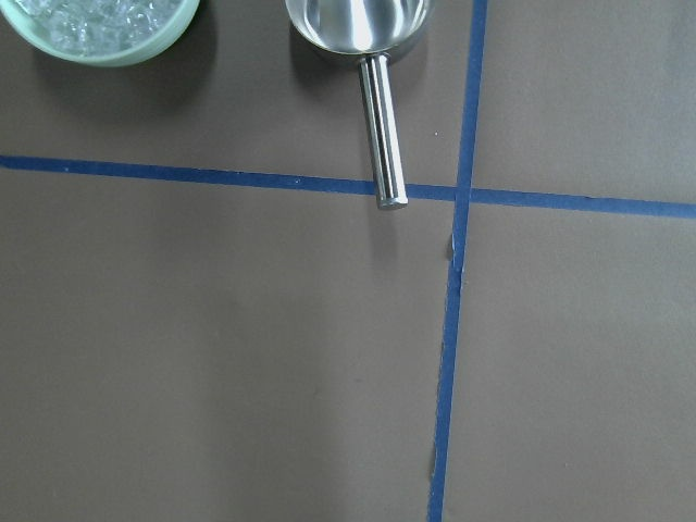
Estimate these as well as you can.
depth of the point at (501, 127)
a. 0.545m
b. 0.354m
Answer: b. 0.354m
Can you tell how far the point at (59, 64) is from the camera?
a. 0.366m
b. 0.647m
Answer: a. 0.366m
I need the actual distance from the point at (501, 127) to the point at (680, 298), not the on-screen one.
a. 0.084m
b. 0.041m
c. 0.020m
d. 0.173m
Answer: d. 0.173m
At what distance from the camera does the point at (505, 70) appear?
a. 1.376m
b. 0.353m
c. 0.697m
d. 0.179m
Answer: b. 0.353m
